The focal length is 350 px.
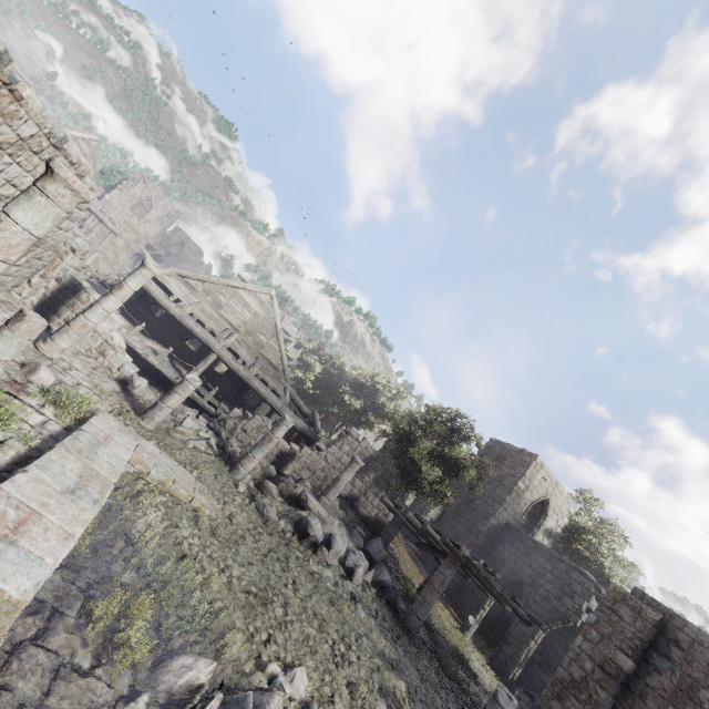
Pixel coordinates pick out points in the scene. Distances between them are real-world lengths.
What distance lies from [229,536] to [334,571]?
3734mm

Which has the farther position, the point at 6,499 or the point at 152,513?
the point at 152,513

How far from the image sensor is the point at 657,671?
9.33 meters

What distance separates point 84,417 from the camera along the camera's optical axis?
8844 mm

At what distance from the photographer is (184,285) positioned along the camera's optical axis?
18141 millimetres

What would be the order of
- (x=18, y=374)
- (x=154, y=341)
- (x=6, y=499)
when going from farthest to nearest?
1. (x=154, y=341)
2. (x=18, y=374)
3. (x=6, y=499)

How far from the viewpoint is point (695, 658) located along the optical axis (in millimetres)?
9078

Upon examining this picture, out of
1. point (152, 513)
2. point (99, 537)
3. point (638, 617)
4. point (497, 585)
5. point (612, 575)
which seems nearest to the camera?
point (99, 537)

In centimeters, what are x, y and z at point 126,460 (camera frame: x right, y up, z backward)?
(-524, -243, -816)

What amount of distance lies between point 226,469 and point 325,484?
18.4ft

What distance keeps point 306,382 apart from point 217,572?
2437 centimetres

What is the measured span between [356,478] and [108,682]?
44.2 feet

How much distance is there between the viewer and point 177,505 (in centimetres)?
881

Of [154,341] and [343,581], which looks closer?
[343,581]

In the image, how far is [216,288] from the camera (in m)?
19.0

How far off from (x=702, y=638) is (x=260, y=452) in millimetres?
13498

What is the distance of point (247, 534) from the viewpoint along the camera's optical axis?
986 cm

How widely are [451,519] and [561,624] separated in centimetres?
801

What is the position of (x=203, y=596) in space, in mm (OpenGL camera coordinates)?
(-2976, -4764, -6977)

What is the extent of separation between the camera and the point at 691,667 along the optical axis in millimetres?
9016

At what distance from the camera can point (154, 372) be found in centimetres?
1766

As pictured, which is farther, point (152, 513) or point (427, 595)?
point (427, 595)

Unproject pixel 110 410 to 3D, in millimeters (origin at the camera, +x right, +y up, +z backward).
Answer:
(-7402, -1695, -10742)
